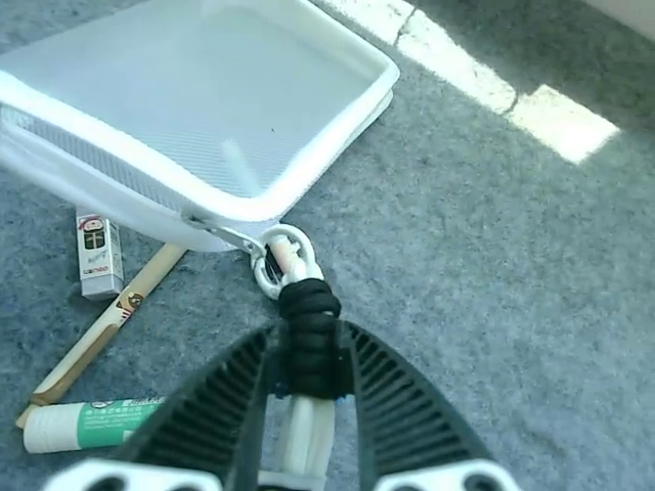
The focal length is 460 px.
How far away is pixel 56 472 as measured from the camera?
20.8 cm

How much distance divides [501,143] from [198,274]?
21.5 centimetres

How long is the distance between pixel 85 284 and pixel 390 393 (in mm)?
186

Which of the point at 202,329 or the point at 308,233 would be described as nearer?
the point at 202,329

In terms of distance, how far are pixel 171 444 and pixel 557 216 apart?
28.2 cm

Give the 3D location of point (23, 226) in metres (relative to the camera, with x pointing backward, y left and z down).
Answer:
(-0.244, 0.167, -0.010)

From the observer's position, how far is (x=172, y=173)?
5.79 inches

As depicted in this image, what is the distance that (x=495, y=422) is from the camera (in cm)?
24.7

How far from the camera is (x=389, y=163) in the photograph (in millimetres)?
294

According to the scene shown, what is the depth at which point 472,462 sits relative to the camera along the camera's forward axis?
0.078 metres

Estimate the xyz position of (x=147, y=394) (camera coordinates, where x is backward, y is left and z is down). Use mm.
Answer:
(-226, 93, 72)

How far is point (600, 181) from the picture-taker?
315 millimetres

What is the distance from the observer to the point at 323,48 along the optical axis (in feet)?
0.970

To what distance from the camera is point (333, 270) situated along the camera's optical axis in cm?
26.3

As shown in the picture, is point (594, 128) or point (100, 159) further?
point (594, 128)

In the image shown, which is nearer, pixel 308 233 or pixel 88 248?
pixel 88 248

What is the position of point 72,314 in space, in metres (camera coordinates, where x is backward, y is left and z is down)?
(-0.233, 0.134, 0.034)

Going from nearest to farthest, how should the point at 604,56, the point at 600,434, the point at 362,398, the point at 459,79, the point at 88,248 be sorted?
the point at 362,398 < the point at 88,248 < the point at 600,434 < the point at 459,79 < the point at 604,56

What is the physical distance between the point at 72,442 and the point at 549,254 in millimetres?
274

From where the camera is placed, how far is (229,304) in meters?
0.247

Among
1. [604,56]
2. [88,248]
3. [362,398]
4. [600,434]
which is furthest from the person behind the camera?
[604,56]

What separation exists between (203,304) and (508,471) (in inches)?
7.12

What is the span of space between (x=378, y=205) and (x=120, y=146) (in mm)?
167
